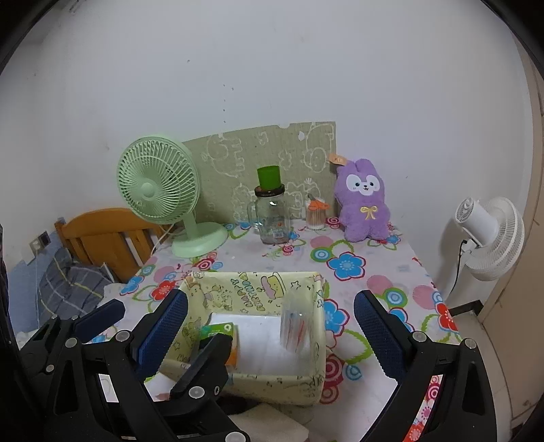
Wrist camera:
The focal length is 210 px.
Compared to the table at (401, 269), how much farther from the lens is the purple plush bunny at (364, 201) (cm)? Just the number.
9.1
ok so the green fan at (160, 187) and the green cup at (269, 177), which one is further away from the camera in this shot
green cup
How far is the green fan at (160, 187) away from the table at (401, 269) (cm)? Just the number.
53.7
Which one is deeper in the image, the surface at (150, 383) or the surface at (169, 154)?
surface at (169, 154)
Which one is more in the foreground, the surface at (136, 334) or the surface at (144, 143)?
surface at (136, 334)
